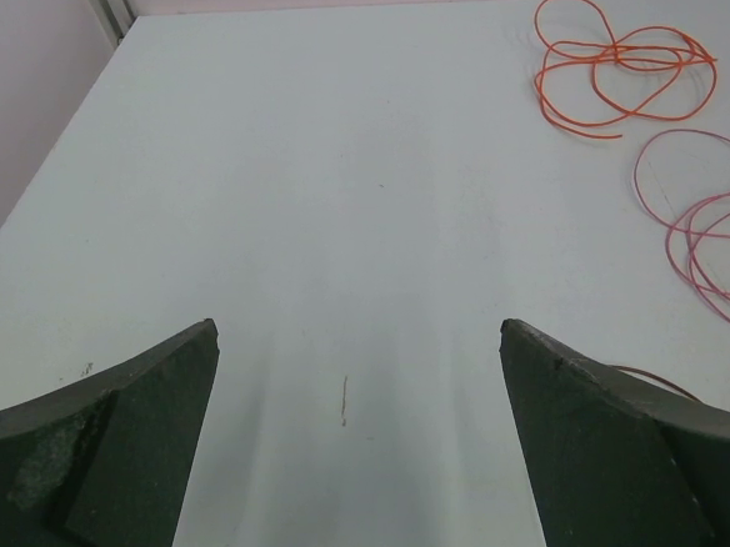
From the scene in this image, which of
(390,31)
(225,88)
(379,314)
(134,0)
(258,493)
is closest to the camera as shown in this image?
(258,493)

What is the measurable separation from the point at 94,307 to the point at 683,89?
0.42m

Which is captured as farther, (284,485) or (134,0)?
(134,0)

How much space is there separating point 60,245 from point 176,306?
10.3 centimetres

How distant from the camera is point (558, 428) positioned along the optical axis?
4.23 inches

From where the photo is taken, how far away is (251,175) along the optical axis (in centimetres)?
33.5

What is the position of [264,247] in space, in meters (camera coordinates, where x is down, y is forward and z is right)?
(-0.015, 0.295, -0.061)

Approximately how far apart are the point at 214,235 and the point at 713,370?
27.8 cm

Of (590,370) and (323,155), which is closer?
(590,370)

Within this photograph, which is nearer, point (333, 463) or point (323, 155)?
point (333, 463)

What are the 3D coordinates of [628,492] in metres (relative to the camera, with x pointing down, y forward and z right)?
(0.036, 0.080, 0.043)

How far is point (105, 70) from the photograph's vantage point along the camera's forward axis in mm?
432

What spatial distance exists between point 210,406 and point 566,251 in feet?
0.69

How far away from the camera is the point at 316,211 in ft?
1.02

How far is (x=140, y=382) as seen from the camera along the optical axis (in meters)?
0.10

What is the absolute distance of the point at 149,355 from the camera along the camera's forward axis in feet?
0.38

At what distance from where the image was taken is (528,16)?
431mm

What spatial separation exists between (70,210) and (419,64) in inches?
11.23

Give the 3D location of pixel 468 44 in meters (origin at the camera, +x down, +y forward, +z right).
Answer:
(-0.194, 0.412, 0.087)

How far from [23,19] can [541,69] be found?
42.2cm

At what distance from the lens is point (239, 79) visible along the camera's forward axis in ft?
1.33

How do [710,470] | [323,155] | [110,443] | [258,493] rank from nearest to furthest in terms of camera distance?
[710,470], [110,443], [258,493], [323,155]

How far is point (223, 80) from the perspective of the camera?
1.340 feet
